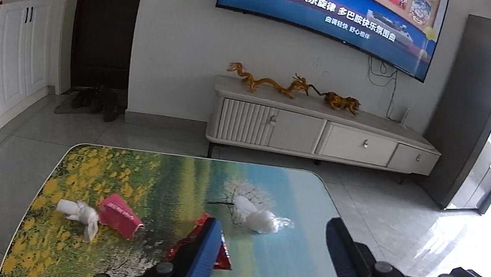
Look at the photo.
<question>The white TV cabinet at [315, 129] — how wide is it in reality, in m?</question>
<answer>0.281 m</answer>
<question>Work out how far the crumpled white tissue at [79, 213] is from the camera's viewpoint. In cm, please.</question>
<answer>23.4 cm</answer>
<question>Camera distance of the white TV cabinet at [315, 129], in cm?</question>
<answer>129.4 cm</answer>
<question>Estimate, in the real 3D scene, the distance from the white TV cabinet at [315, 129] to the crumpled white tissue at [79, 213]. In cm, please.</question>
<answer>120.2 cm</answer>
